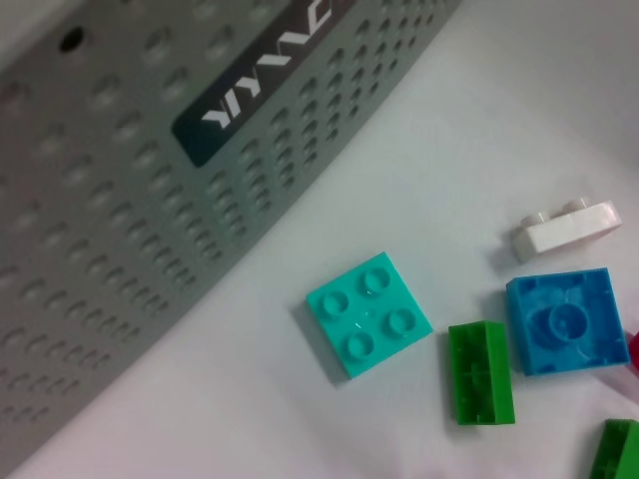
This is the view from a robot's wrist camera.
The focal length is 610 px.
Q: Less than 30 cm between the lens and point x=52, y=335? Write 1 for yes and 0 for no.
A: 1
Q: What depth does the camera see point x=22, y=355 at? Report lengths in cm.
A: 12.5 cm
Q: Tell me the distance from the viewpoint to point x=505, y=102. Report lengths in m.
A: 0.230 m
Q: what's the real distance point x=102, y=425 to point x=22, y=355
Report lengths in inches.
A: 3.2 in
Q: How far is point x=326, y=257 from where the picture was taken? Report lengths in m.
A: 0.213 m
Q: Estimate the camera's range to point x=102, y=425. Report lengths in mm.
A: 197 mm
